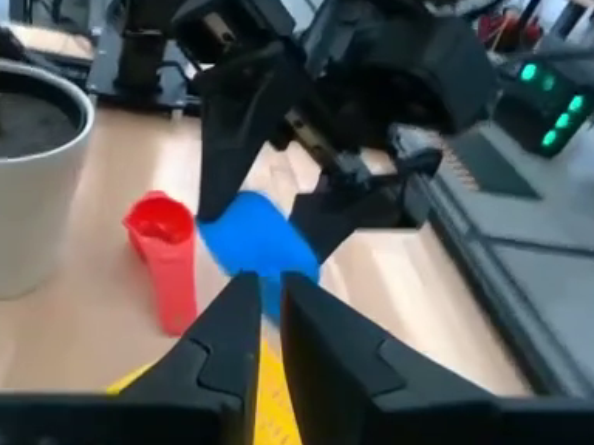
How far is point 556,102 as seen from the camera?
3491mm

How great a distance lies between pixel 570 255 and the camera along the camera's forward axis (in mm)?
2649

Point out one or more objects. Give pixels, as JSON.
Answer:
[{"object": "thin slit", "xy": [260, 336]}]

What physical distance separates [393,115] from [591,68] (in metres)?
3.752

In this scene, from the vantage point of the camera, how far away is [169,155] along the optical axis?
0.580m

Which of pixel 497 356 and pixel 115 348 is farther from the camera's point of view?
pixel 497 356

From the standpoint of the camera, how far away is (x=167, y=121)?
0.639m

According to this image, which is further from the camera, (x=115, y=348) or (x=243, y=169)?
(x=115, y=348)

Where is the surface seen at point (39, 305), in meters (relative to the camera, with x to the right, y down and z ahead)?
(-0.197, 0.064, 0.360)

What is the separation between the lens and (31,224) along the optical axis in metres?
0.313

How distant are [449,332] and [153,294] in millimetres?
282

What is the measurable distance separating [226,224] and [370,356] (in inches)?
6.17

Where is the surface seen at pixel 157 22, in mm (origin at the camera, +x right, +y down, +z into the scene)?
(-159, -228, 551)

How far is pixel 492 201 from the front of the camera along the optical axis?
283.5 cm

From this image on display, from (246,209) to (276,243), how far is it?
0.021 meters

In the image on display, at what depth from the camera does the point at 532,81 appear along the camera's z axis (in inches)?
142.15

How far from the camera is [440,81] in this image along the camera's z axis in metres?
0.242

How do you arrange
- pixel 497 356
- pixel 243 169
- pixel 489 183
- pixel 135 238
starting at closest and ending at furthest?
pixel 243 169 → pixel 135 238 → pixel 497 356 → pixel 489 183
